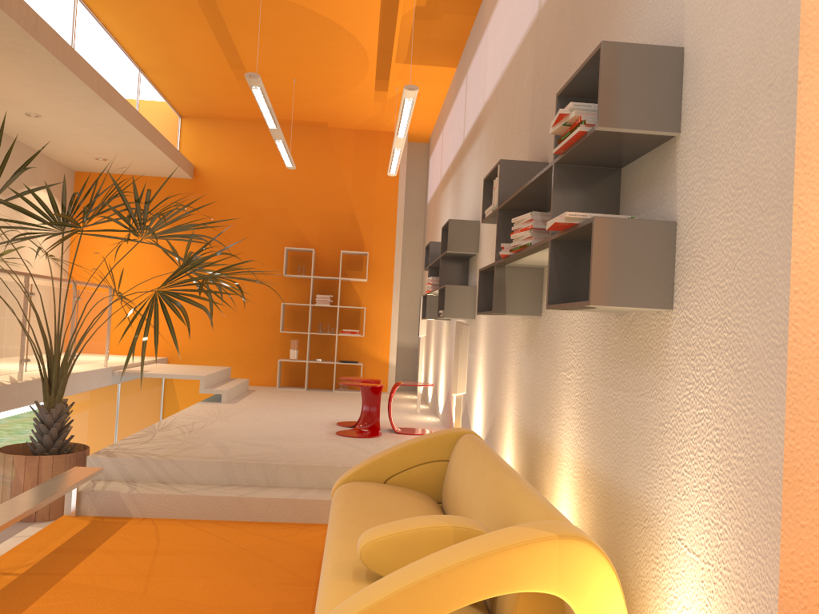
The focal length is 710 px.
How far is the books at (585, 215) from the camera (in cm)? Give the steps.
Opposite edges: (549, 220), (636, 217)
Actual size ≈ 28.5 cm
Apparent size = √((636 − 549)² + (220 − 217)²) = 87 px
Distance = focal length × actual size ÷ apparent size = 710 × 28.5 ÷ 87 = 232.6 cm
